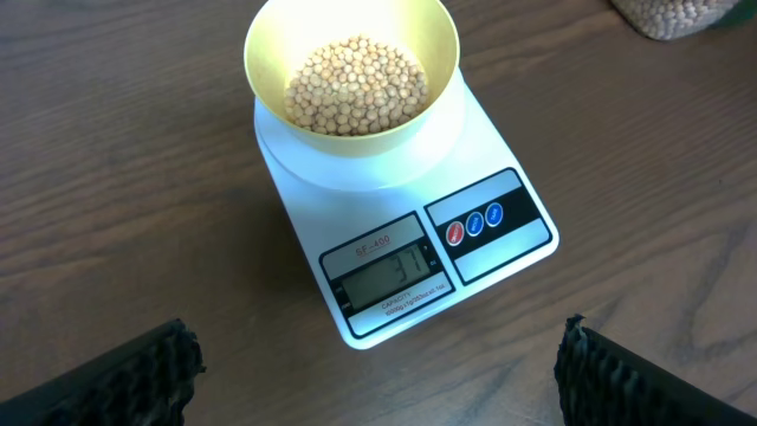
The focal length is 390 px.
How much more must the gripper move forward for its fingers to be level with the white scale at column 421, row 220?
a: 0.312 metres
b: 0.213 metres
c: 0.099 metres
d: 0.145 metres
d
What is the full left/right, up/down, forward/back move of the jaws toward the pale-yellow bowl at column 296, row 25?
a: left 0.053 metres, up 0.073 metres, forward 0.193 metres
b: right 0.053 metres, down 0.073 metres, forward 0.193 metres
c: right 0.053 metres, up 0.073 metres, forward 0.193 metres
d: left 0.053 metres, down 0.073 metres, forward 0.193 metres
a
The gripper must shift which way to line up with the display, left or right?
a: right
b: left
a
